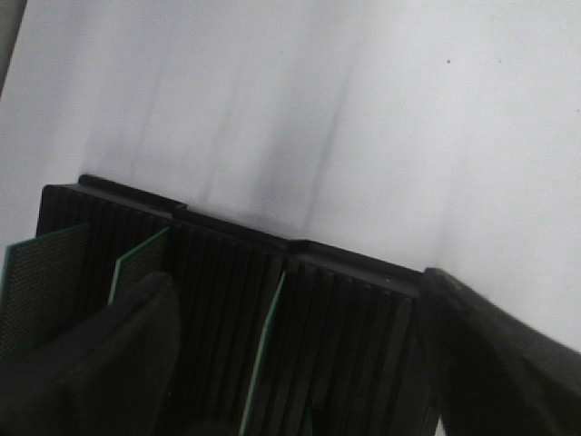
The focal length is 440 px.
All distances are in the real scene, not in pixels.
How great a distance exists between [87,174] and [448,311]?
299 mm

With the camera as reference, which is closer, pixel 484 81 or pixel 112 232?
pixel 484 81

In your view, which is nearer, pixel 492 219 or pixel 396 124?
pixel 492 219

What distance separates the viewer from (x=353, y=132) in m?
0.259

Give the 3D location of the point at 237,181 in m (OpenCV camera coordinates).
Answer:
(-0.034, -0.011, 0.284)

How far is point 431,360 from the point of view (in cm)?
10.5

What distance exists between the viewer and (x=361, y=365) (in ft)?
0.696

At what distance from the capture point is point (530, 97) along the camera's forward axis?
0.742 ft

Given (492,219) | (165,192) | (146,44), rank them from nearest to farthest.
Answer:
(492,219), (165,192), (146,44)

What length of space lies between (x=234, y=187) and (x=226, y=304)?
77mm

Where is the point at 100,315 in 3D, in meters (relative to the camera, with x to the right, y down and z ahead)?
(-0.037, 0.023, 0.087)

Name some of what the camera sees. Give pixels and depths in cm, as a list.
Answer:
- slotted circuit board (260, 355): 19.5 cm
- black rack (344, 346): 21.6 cm

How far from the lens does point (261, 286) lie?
0.766 feet

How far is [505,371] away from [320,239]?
18.3 centimetres

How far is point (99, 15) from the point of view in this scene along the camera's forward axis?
344mm

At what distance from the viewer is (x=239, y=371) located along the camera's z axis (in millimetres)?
234

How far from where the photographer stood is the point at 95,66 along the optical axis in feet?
1.113

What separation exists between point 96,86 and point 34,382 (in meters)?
0.313
